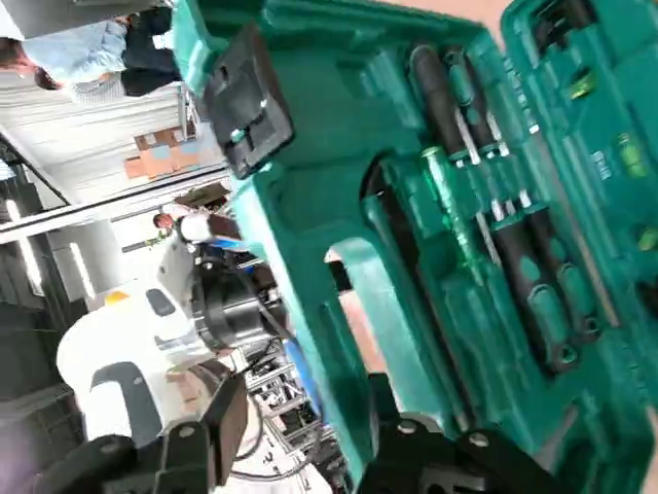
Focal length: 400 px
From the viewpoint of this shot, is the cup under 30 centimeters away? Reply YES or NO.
Not found
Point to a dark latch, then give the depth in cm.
(247, 97), 14.3 centimeters
